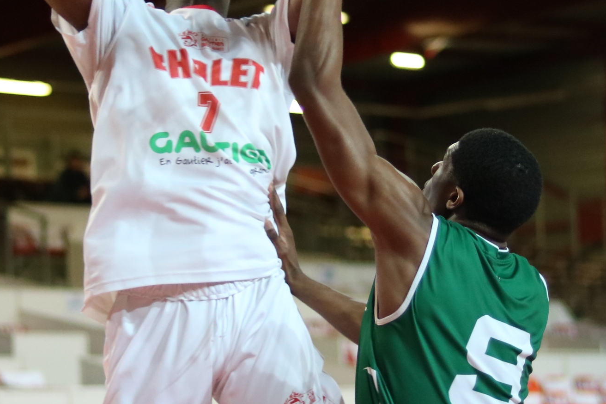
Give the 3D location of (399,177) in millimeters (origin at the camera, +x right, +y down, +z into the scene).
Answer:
(218, -55, 3470)

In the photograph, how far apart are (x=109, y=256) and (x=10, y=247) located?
1266 cm

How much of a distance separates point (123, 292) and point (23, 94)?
21037 millimetres

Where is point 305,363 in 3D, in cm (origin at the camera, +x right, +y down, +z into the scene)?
(0, 39, 375)

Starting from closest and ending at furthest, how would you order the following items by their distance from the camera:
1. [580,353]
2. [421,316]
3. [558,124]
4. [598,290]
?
[421,316] → [580,353] → [598,290] → [558,124]

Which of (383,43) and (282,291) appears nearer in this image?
(282,291)

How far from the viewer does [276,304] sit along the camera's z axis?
3767mm

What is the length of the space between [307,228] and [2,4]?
18.0 feet

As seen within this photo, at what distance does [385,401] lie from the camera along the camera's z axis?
343cm

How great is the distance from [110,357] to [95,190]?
417 mm

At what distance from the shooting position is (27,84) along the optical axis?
23541 mm

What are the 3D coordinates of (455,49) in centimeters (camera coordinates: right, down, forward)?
(255, -256, 2576)

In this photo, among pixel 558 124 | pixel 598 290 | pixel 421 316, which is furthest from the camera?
pixel 558 124

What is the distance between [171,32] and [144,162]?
0.36m

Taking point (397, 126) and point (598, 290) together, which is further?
point (397, 126)

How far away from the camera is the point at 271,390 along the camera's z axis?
3.67 metres

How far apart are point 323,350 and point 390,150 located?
12259mm

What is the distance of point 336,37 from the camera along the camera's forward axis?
3514 mm

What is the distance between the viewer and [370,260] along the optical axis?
19578 mm

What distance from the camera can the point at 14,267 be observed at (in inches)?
641

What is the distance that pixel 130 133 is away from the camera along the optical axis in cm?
376

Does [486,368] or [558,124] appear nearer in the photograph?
[486,368]

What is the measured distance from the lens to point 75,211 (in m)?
18.3
